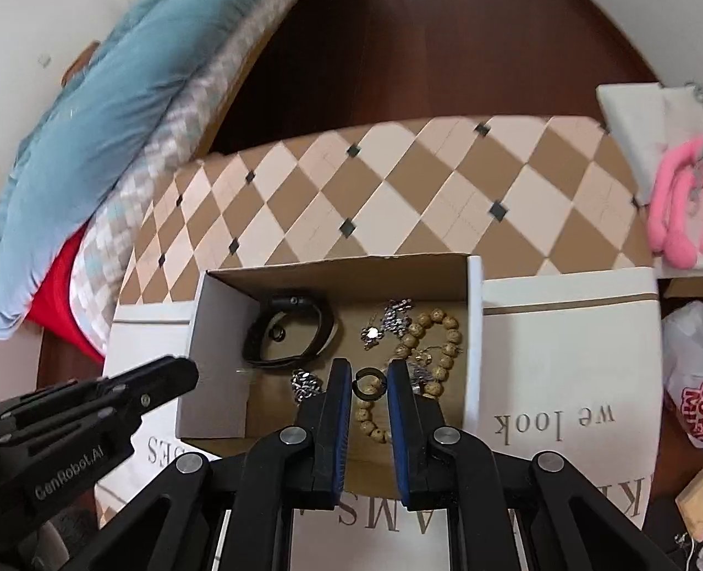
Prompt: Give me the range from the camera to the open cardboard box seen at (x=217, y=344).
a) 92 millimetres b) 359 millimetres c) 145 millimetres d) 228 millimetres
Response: d)

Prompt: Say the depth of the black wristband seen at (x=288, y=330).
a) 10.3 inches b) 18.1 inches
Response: a)

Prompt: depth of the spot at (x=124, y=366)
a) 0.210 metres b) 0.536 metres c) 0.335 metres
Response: c)

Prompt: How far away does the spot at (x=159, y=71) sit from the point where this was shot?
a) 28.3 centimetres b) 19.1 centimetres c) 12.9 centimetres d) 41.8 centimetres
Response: d)

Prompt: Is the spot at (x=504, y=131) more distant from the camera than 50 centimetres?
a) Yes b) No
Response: b)

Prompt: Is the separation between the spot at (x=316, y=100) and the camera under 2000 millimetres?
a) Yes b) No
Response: a)

